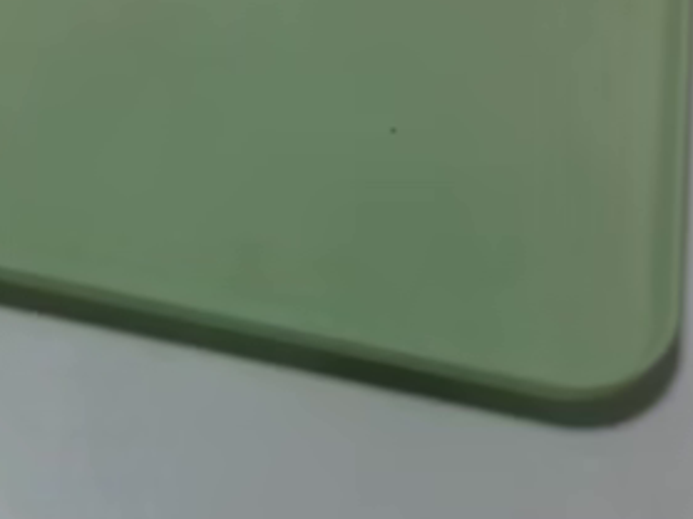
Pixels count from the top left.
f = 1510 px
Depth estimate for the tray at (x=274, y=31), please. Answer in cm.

46.7 cm

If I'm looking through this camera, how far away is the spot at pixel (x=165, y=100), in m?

0.446 m

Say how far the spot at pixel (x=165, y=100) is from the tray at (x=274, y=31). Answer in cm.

4.4 cm

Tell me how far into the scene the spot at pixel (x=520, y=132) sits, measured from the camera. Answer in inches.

18.0 in

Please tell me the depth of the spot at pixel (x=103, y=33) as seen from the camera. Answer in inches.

18.0 in

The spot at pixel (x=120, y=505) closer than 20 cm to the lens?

No

